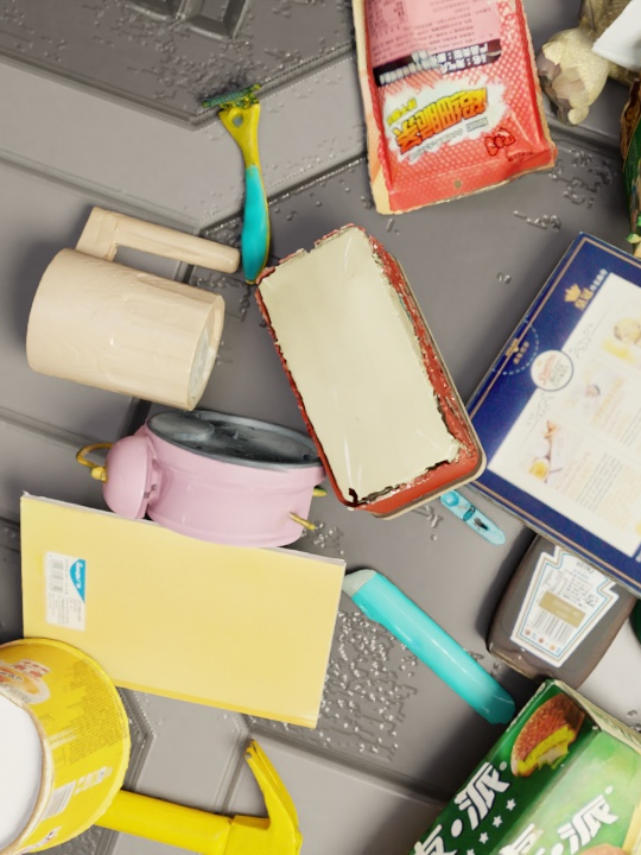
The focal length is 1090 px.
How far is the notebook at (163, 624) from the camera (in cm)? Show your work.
Edge pixels: (21, 577), (332, 642)
Physical span across the line of sight ≈ 20.7 cm
Span in pixels = √((332 − 21)² + (642 − 577)²) = 318 px
Depth = focal length × physical span / span in pixels = 1090 × 20.7 / 318 = 71.0 cm
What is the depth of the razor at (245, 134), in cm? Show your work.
Edge pixels: (233, 91), (248, 283)
Physical span across the line of sight ≈ 12.9 cm
Span in pixels = √((248 − 233)² + (283 − 91)²) = 193 px
Depth = focal length × physical span / span in pixels = 1090 × 12.9 / 193 = 72.9 cm
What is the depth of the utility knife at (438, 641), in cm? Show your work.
Edge pixels: (348, 573), (511, 720)
Physical span across the line of sight ≈ 14.9 cm
Span in pixels = √((511 − 348)² + (720 − 573)²) = 219 px
Depth = focal length × physical span / span in pixels = 1090 × 14.9 / 219 = 74.2 cm
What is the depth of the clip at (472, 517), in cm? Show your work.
Edge pixels: (444, 493), (503, 544)
Physical span across the line of sight ≈ 5.2 cm
Span in pixels = √((503 − 444)² + (544 − 493)²) = 78 px
Depth = focal length × physical span / span in pixels = 1090 × 5.2 / 78 = 72.7 cm
